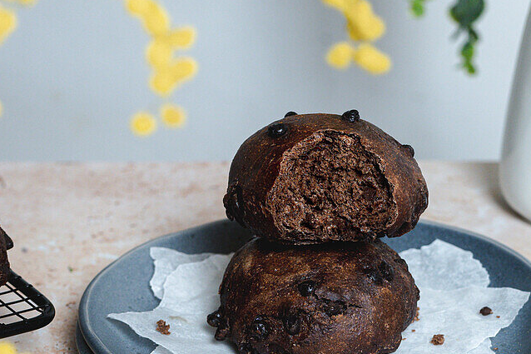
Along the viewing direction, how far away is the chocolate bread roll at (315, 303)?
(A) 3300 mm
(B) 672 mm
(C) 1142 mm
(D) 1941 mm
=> B
